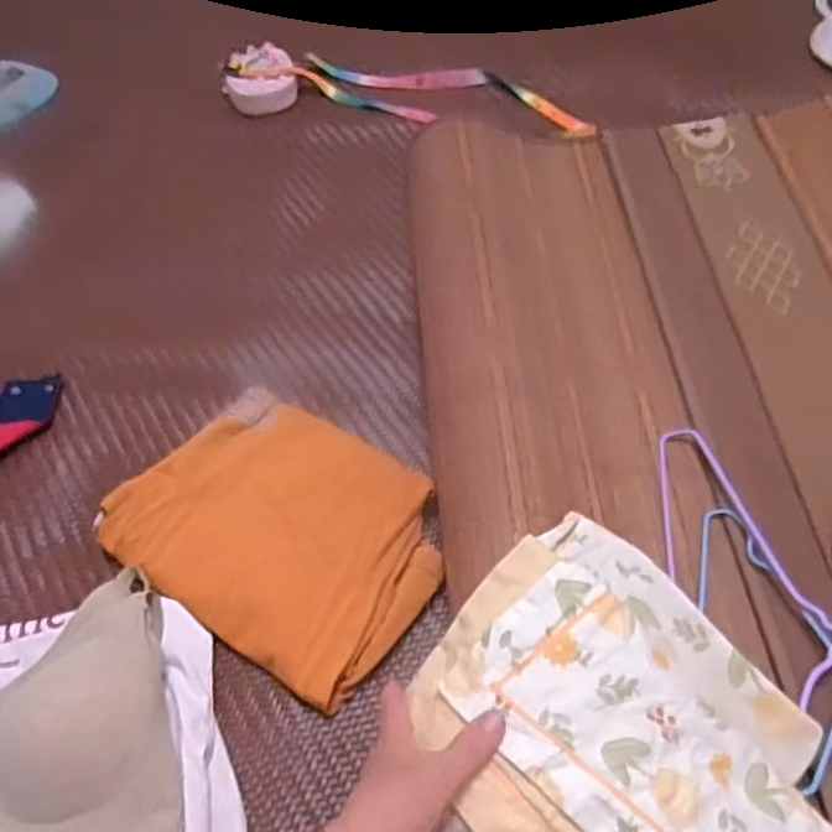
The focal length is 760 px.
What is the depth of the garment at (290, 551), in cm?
70.4
